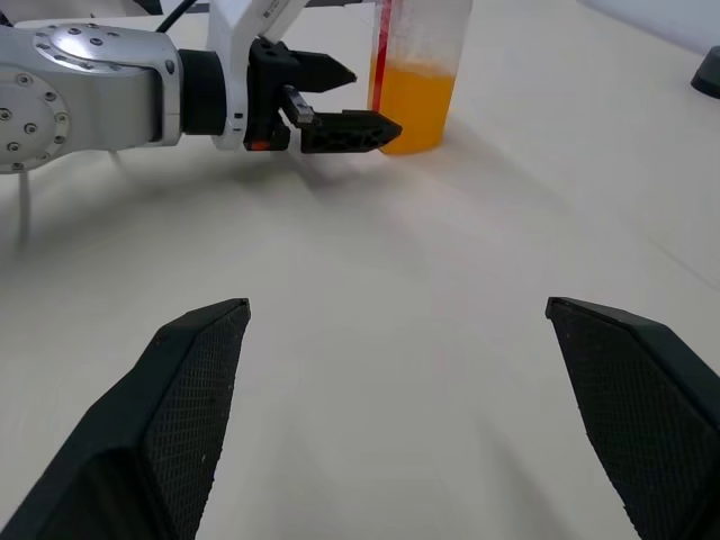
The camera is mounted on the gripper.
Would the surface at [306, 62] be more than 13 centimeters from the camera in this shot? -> yes
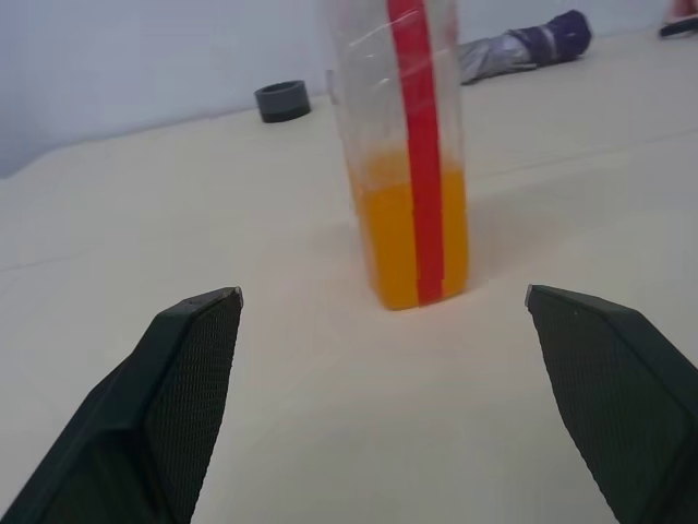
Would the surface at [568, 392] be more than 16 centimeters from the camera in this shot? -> no
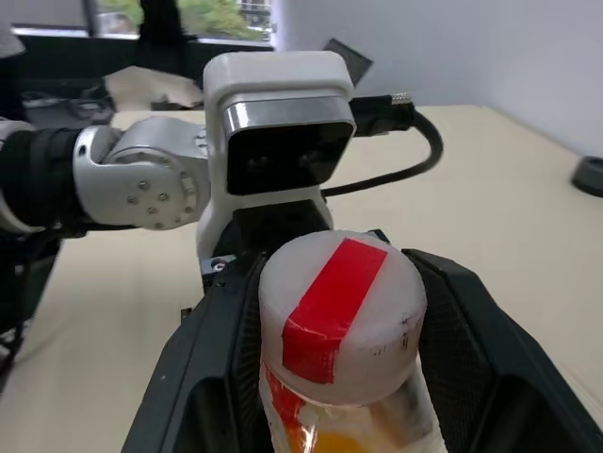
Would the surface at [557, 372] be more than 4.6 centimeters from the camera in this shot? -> yes
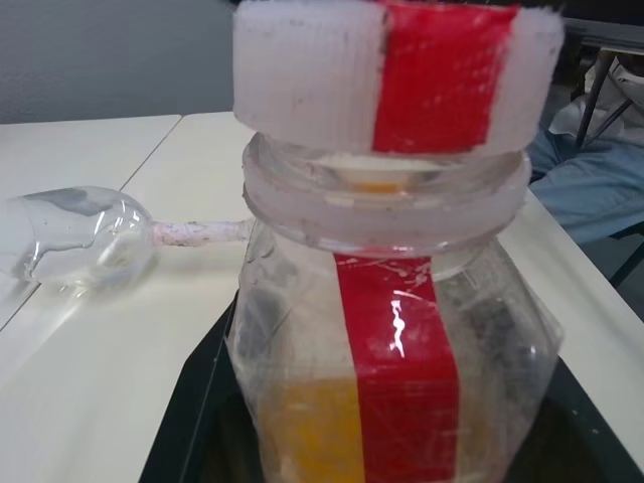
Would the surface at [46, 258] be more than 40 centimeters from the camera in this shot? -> no
